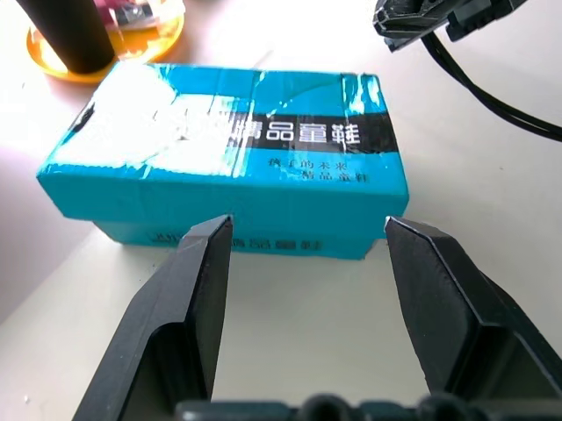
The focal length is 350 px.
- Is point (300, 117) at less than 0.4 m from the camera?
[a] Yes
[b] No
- a
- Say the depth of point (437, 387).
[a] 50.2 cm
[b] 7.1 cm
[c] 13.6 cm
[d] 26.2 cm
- b
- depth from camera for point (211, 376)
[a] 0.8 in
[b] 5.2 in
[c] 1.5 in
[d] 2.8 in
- d
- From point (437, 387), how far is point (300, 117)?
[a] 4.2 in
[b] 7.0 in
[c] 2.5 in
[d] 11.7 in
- b
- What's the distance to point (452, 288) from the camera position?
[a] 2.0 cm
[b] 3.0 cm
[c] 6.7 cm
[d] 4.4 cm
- c
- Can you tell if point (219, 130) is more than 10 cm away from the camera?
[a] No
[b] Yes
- b
